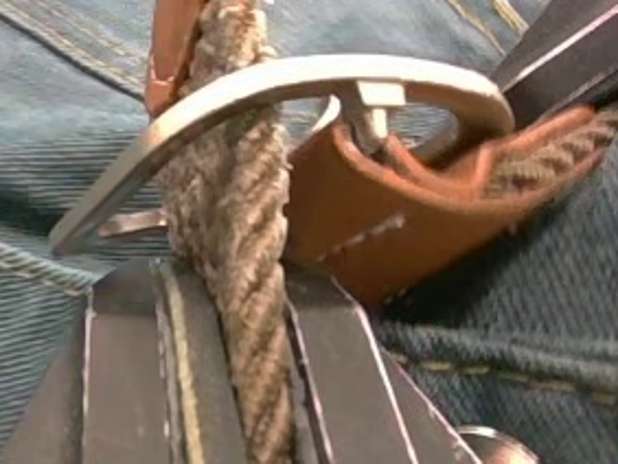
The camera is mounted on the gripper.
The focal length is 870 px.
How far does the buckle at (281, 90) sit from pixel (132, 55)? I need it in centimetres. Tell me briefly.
Roughly 12.5 centimetres in a straight line.
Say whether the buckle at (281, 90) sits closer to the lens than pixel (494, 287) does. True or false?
true
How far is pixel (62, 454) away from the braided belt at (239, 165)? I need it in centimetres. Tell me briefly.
3.0 centimetres or so.
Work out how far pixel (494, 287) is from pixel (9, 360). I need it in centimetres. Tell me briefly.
About 6.6 centimetres.
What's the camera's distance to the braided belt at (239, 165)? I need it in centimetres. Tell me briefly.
7.8 centimetres from the camera.
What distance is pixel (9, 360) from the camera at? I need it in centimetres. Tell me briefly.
About 11.8 centimetres.
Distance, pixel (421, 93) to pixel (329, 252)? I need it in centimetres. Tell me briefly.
Around 2.2 centimetres, point to point.
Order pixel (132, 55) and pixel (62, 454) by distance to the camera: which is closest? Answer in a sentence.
Pixel (62, 454) is the nearer one.
